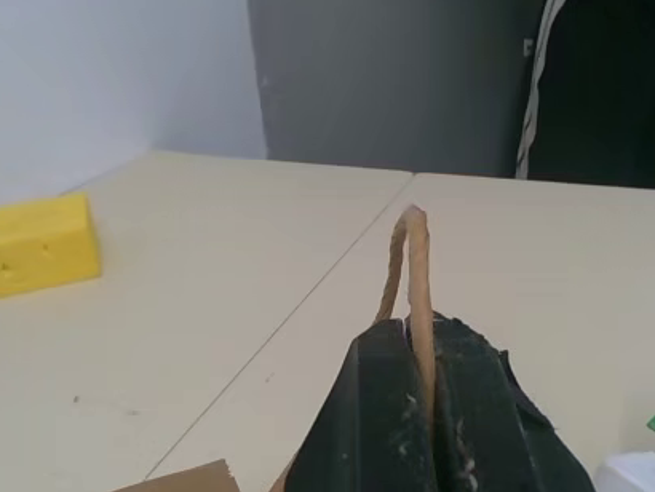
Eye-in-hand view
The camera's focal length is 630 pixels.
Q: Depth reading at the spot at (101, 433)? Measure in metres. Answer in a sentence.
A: The range from the camera to the spot at (101, 433) is 0.398 m.
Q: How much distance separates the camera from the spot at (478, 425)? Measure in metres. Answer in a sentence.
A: The spot at (478, 425) is at a depth of 0.064 m.
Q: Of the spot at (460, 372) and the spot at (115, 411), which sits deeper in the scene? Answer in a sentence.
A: Of the two, the spot at (460, 372) and the spot at (115, 411), the farther is the spot at (115, 411).
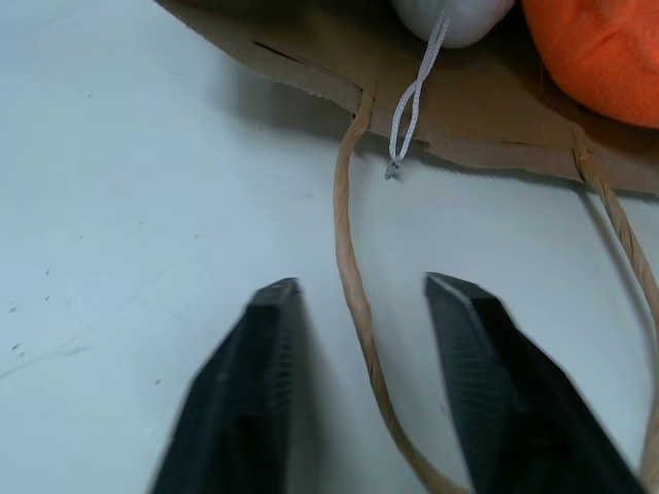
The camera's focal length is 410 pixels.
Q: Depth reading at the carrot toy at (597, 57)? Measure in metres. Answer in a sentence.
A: The range from the camera to the carrot toy at (597, 57) is 0.115 m.
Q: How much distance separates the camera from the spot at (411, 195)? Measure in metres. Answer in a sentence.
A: The spot at (411, 195) is at a depth of 0.124 m.
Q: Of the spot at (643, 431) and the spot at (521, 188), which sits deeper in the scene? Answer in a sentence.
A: Of the two, the spot at (643, 431) and the spot at (521, 188), the farther is the spot at (521, 188).
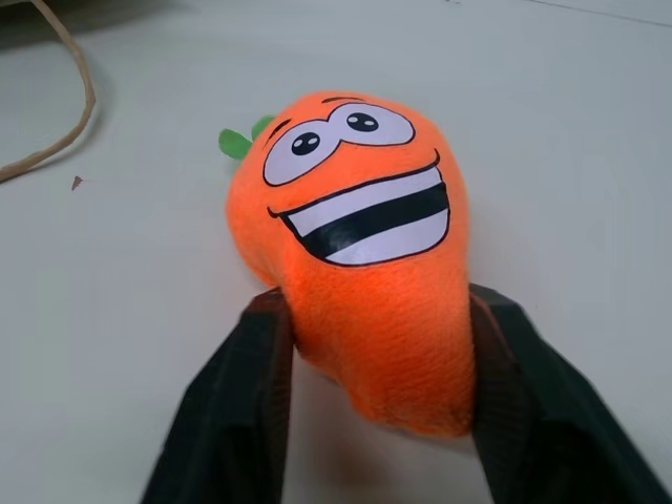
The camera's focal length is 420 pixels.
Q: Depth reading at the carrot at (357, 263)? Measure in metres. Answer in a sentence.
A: The range from the camera to the carrot at (357, 263) is 0.083 m.
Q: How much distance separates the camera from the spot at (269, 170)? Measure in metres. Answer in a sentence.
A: The spot at (269, 170) is at a depth of 0.109 m.
